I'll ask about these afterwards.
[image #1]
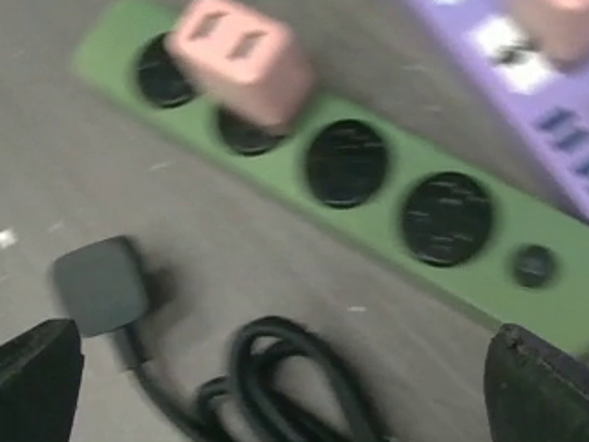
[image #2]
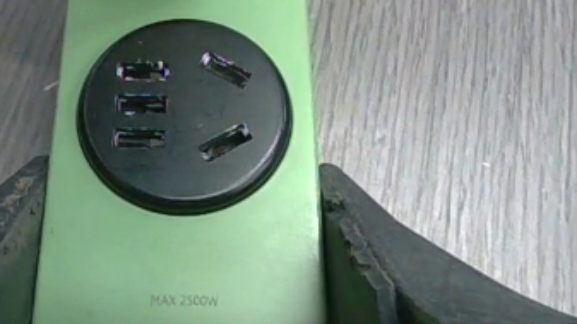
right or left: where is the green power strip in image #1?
right
